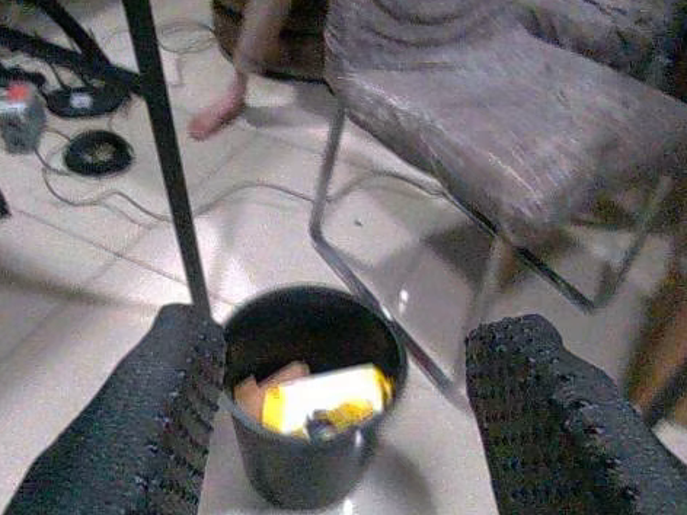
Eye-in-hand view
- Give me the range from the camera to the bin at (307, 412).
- approximately 32 inches
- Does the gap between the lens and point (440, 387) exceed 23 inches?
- yes
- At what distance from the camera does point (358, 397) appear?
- approximately 30 inches
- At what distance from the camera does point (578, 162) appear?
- approximately 31 inches
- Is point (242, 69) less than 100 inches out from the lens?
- yes
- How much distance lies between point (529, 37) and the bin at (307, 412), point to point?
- approximately 29 inches
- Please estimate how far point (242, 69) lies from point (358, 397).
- approximately 40 inches
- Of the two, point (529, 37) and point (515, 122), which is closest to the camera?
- point (515, 122)
